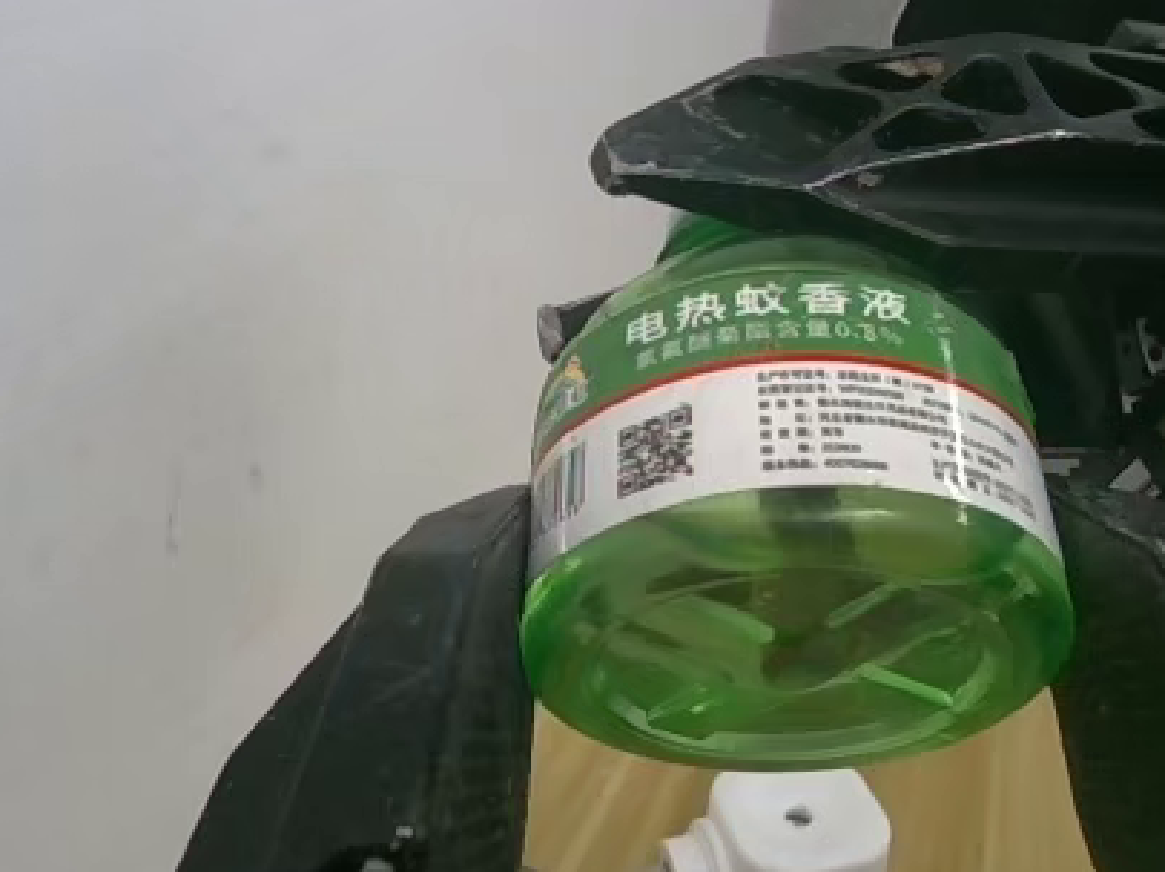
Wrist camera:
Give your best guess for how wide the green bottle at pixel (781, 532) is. Somewhere near 0.038 m.
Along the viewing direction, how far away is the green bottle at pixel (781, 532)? Around 0.075 m.
